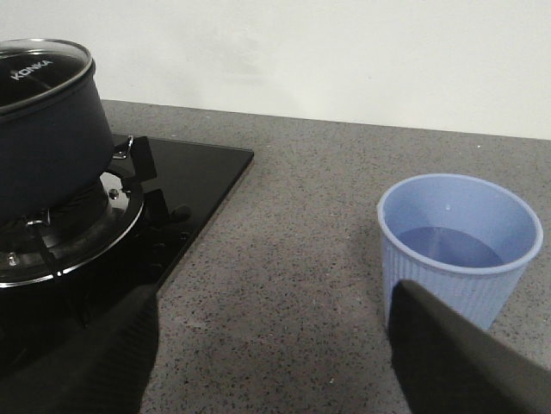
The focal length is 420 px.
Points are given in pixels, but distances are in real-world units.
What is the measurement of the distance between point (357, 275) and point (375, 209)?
0.09 metres

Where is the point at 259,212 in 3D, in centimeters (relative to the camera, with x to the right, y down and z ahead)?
(-1.9, 1.5, 42.2)

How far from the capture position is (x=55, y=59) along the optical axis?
0.35m

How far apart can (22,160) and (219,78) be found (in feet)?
1.08

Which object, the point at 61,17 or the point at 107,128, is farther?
the point at 61,17

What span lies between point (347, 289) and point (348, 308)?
1.8 cm

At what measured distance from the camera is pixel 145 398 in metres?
0.28

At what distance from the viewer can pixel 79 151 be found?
0.34 m

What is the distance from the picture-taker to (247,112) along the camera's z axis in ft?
1.97

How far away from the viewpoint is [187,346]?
30.4 cm

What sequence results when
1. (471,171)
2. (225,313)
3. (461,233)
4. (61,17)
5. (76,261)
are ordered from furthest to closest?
(61,17), (471,171), (76,261), (225,313), (461,233)

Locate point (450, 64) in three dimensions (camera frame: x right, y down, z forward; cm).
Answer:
(19.4, -15.1, 48.0)

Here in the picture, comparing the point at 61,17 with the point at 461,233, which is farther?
the point at 61,17

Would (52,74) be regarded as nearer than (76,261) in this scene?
Yes

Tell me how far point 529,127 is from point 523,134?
1.1cm

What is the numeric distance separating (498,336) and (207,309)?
21.0cm

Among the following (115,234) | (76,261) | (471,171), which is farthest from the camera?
(471,171)

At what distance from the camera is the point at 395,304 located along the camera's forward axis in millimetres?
111

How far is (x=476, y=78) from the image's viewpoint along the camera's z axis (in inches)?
18.95

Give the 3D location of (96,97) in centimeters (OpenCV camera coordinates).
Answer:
(-15.4, -8.6, 36.1)

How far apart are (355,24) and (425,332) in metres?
0.46

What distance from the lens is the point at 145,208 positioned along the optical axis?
42.8 cm

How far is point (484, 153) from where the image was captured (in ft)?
1.55
